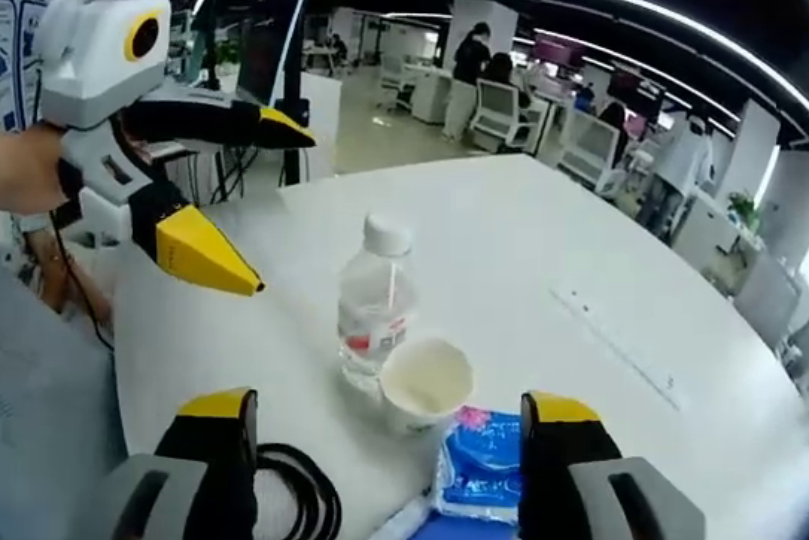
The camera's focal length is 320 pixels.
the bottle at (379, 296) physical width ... 5.7 cm.
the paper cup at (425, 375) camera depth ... 22.5 cm.
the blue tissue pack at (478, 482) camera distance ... 20.0 cm.
